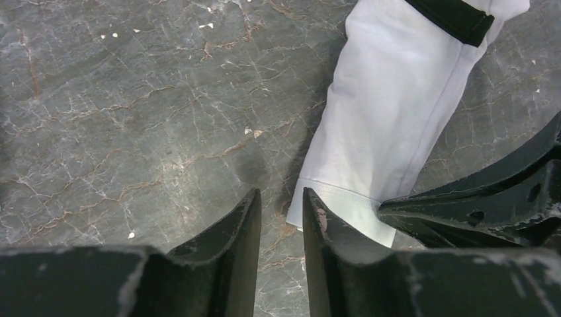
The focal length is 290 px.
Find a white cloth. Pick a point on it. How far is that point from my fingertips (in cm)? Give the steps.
Where the fingertips would meet: at (281, 195), depth ≈ 14.9 cm
White cloth: at (405, 64), depth ≈ 19.2 cm
Forward = object depth - fingertip depth = 19.2 - 14.9 = 4.3 cm
Right of the fingertips ≈ 8.4 cm
Down from the fingertips ≈ -8.3 cm
Straight-line distance = √(forward² + right² + down²) = √(4.3² + 8.4² + (-8.3)²) = 12.6 cm
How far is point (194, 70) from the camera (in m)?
0.191
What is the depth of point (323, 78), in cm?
20.5
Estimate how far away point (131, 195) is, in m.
0.191
